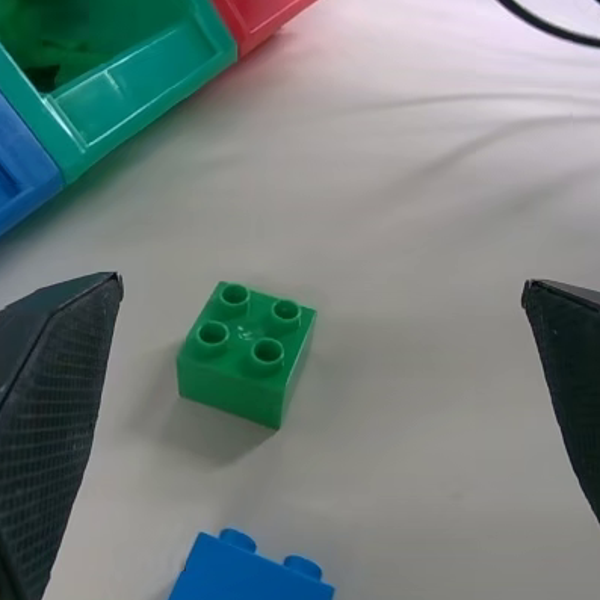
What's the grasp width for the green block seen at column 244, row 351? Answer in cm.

Roughly 3.1 centimeters.

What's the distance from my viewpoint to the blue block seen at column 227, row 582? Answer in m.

The blue block seen at column 227, row 582 sits about 0.122 meters away.

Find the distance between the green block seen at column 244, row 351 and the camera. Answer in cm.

Its depth is about 16.5 centimeters.

